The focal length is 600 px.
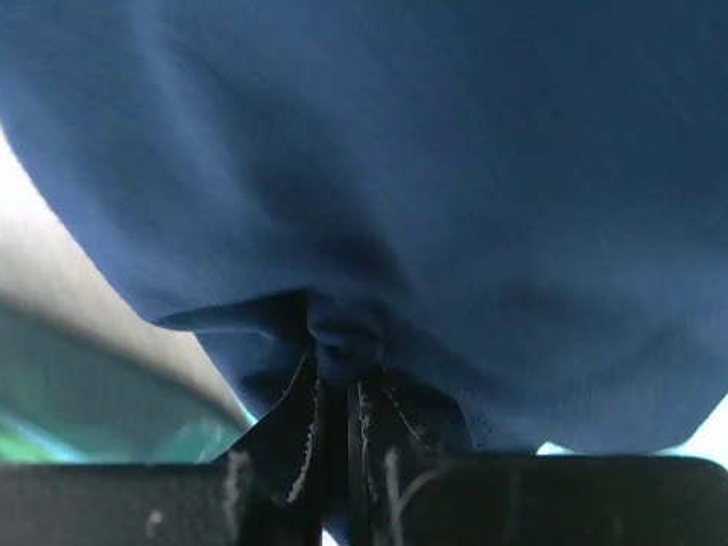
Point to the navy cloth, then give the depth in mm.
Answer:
(447, 142), 121 mm

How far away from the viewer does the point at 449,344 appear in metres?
0.15

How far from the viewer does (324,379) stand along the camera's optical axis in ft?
0.39

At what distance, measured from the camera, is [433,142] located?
4.79 inches

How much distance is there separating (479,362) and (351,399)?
5.5cm

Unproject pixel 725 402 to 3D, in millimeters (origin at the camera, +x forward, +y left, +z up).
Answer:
(174, -106, -38)

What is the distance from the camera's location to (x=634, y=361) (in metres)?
0.16

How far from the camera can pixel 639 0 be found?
0.340 feet

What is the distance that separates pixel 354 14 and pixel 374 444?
7.6 cm

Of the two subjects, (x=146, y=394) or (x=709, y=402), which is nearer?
(x=709, y=402)

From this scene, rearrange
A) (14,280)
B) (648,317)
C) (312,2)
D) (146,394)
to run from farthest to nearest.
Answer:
1. (14,280)
2. (146,394)
3. (648,317)
4. (312,2)

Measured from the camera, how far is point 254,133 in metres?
0.13

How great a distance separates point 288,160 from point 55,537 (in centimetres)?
10.6

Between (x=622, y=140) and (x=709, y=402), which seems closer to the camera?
(x=622, y=140)

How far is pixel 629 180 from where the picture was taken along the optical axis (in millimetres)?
122

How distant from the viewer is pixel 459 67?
4.47 inches

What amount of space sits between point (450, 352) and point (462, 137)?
0.183 feet

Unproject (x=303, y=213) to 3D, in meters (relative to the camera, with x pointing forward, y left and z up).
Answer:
(0.135, 0.014, 0.013)
